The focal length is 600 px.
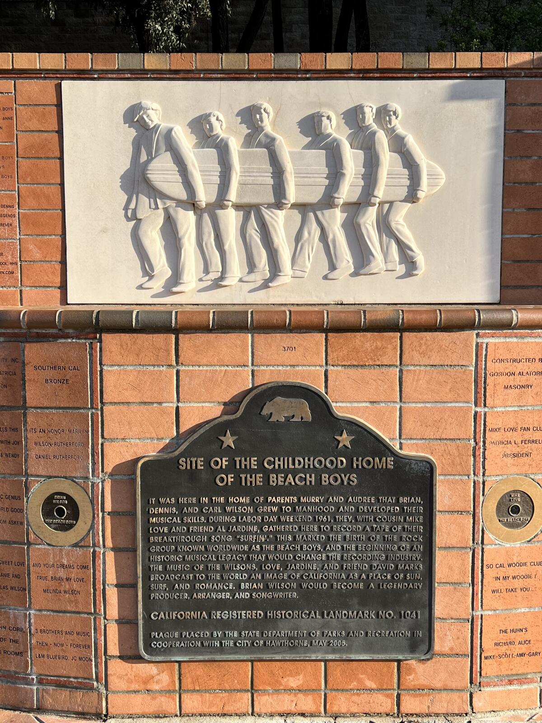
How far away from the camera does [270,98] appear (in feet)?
11.8

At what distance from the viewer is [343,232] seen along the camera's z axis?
3.68 meters

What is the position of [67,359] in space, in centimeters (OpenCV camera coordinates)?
(-120, -1, 351)

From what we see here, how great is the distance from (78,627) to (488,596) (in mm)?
2471

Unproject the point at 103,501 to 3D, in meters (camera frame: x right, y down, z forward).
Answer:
(-0.99, 0.83, 3.55)

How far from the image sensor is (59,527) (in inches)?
141

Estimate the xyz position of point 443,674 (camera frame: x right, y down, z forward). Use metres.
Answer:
(1.03, 1.87, 3.57)

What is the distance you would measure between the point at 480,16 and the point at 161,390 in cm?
748

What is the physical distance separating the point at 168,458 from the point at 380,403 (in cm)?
128

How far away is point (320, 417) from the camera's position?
3.48 meters

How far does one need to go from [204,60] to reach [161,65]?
0.26m

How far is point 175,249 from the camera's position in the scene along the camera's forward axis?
12.0 ft

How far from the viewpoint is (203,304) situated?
146 inches

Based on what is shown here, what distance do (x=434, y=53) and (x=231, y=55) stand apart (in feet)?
3.99

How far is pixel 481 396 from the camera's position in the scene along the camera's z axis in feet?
11.6

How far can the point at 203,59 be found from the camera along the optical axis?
11.7 feet

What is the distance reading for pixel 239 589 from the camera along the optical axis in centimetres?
353

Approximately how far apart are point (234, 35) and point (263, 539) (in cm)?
1104
